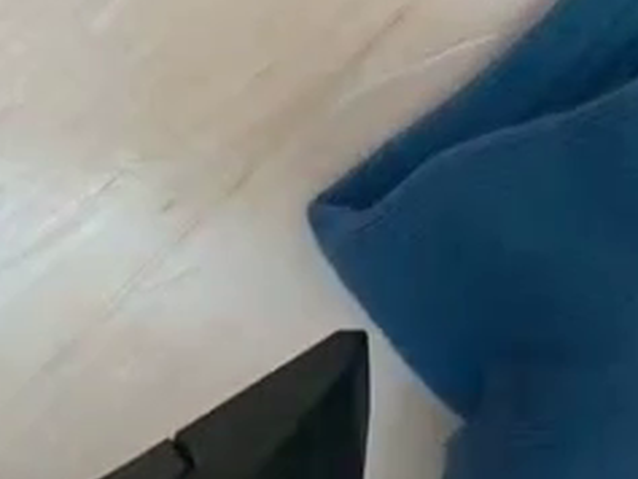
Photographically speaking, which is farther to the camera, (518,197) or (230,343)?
(230,343)

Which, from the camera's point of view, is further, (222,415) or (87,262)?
(87,262)

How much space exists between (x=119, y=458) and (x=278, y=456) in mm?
88

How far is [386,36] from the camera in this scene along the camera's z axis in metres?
0.13

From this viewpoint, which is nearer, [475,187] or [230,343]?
[475,187]

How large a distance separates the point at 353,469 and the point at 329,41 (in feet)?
0.21

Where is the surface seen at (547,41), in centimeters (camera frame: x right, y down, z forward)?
(3.4, -3.0, 12.5)

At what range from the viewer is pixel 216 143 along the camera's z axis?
133mm

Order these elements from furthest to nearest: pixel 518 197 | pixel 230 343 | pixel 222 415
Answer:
pixel 230 343 > pixel 518 197 > pixel 222 415

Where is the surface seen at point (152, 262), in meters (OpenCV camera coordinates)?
(-0.025, 0.003, 0.140)

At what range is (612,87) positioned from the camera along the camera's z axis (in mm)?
126

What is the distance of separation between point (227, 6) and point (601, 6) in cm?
5.5

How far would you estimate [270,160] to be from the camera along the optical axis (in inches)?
5.30

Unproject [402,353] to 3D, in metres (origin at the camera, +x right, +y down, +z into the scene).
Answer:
(0.014, 0.018, 0.140)

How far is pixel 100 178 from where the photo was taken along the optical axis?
135 millimetres

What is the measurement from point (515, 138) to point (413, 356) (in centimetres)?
3.9

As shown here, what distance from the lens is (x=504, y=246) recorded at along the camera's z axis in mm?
128

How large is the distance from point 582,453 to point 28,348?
0.09 metres

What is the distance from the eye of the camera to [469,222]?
5.03 inches

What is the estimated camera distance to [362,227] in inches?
5.16

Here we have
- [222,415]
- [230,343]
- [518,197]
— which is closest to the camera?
[222,415]

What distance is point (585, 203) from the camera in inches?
4.91
